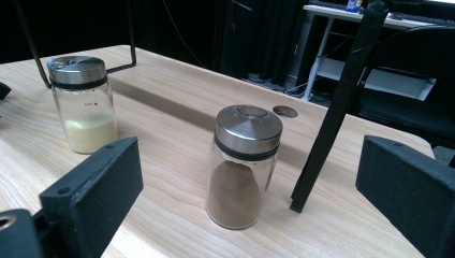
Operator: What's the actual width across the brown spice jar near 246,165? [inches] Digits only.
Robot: 2.2
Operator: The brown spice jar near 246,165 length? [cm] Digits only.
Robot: 11.8
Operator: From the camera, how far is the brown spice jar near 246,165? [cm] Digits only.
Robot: 18.4
